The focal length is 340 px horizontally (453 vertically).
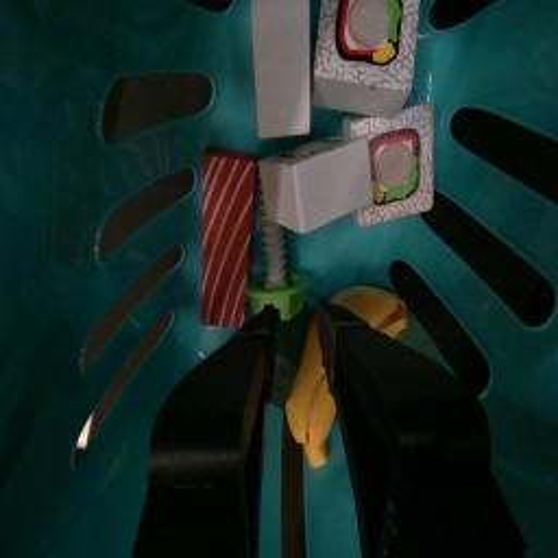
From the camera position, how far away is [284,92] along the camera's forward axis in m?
0.145

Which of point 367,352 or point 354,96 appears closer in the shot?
point 367,352

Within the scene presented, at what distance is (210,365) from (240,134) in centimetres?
11.0

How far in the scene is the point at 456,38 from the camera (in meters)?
0.155

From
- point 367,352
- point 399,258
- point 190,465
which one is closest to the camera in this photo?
point 190,465

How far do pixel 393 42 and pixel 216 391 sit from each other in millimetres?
126

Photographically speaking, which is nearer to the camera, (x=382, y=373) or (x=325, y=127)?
(x=382, y=373)

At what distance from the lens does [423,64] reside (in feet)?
0.541

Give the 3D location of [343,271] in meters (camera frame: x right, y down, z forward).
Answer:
(0.039, -0.004, 0.204)

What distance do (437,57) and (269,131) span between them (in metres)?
0.086

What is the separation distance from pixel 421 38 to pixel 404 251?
82mm

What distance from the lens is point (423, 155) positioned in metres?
0.166

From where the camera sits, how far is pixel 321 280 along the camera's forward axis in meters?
0.206

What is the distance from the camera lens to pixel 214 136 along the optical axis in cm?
17.5

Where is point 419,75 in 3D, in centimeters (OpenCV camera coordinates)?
(6.9, -7.6, 16.7)

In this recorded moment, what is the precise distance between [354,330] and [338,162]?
0.223 ft

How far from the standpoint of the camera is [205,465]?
0.230ft

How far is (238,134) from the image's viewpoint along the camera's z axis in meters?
0.176

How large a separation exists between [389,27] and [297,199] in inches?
2.52

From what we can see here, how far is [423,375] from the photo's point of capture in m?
0.083

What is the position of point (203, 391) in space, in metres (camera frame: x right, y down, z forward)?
(-0.018, 0.020, 0.082)

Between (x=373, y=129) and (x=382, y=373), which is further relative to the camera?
(x=373, y=129)

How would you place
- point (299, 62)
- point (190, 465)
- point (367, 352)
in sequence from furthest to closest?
point (299, 62), point (367, 352), point (190, 465)
